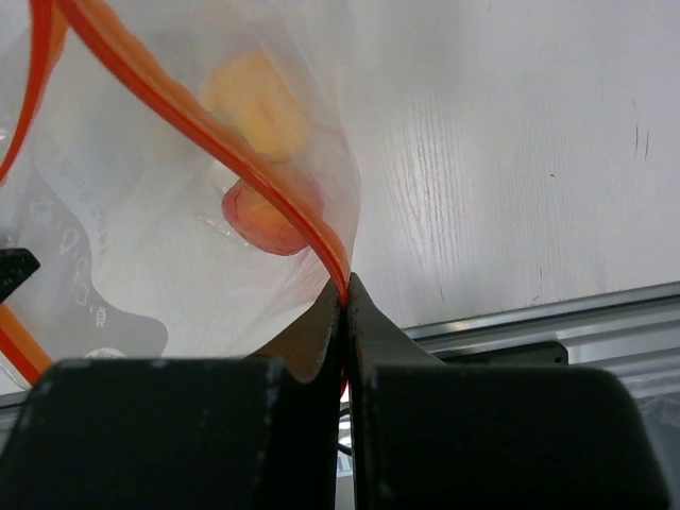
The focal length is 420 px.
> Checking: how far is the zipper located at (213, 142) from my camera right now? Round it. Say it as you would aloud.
thirteen inches
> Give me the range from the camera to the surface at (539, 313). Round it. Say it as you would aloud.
sixteen inches
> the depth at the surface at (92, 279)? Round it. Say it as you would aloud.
fifteen inches
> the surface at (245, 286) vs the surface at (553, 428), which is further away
the surface at (245, 286)
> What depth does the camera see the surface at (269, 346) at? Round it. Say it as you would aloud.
four inches
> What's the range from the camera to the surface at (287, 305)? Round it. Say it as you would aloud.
fifteen inches
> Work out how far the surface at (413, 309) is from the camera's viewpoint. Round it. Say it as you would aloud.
sixteen inches
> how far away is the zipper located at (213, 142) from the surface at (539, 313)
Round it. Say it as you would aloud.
thirteen inches
